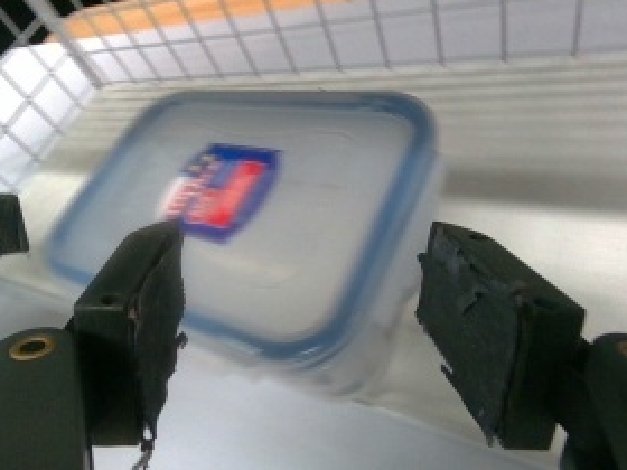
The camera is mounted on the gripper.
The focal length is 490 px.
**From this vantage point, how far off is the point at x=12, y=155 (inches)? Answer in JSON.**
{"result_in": 11.8}

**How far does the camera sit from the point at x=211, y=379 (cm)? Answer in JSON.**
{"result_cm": 18.9}

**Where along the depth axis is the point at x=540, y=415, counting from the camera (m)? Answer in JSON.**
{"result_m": 0.076}

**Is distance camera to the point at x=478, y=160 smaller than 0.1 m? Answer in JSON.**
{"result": false}

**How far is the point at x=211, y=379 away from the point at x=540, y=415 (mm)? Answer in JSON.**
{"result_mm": 138}

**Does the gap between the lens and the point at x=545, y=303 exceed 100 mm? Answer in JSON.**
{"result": false}

